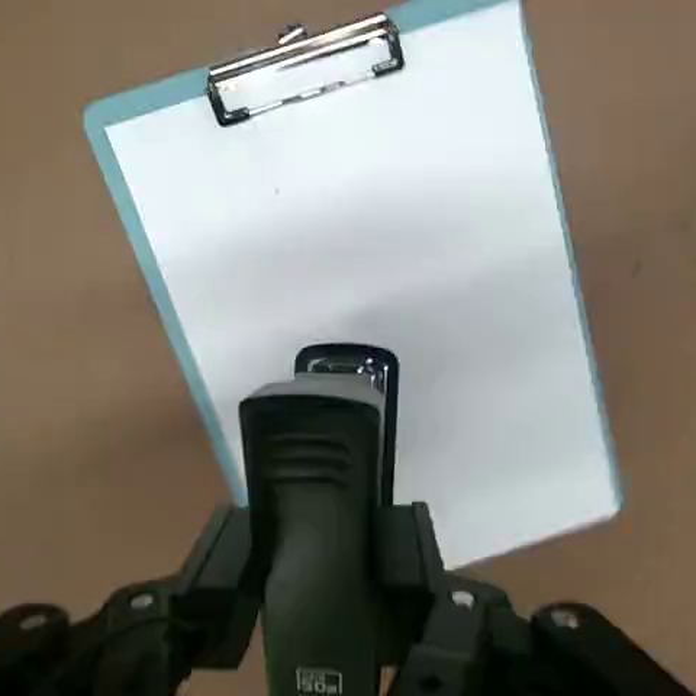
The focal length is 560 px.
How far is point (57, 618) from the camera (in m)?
0.09
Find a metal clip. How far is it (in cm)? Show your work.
Location: (248, 73)
Opposite edges: (208, 92), (397, 31)
Span in pixels = √((397 - 208)² + (92 - 31)²) = 199 px
Real span ≈ 9.5 cm
Depth = focal length · real span / span in pixels = 560 · 9.5 / 199 = 26.7 cm
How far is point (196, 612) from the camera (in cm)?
10.6
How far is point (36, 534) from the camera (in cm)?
32.0
